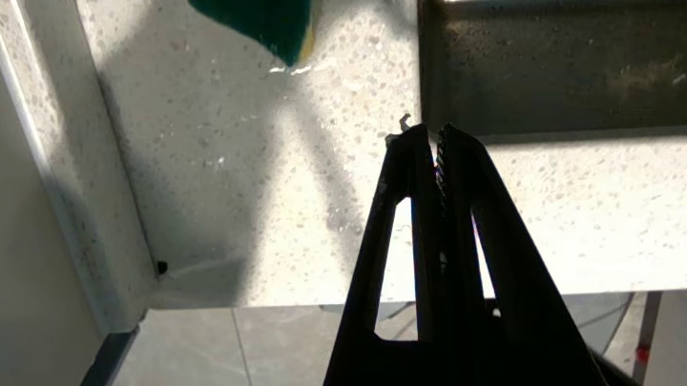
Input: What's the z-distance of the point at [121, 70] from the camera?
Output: The point at [121, 70] sits about 32.3 centimeters away.
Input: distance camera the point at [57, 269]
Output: Roughly 31.0 centimeters from the viewpoint.
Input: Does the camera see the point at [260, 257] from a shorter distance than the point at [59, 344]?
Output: no
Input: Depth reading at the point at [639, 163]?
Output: Somewhere near 32.3 centimeters.
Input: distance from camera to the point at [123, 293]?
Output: Around 34.1 centimeters.
